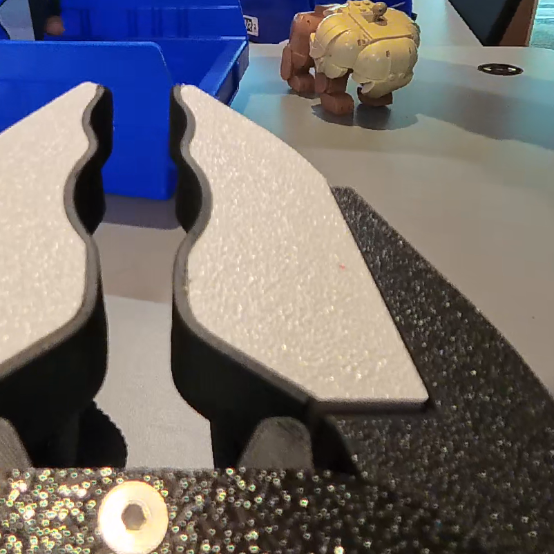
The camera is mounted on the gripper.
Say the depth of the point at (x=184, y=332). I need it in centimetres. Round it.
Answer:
about 7 cm
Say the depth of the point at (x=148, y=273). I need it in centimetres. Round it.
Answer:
about 28 cm
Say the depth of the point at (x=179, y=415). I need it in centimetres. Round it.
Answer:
about 22 cm
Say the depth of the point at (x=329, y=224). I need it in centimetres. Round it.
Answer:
about 9 cm
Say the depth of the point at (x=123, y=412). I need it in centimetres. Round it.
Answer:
about 21 cm
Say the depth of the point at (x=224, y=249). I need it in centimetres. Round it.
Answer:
about 8 cm
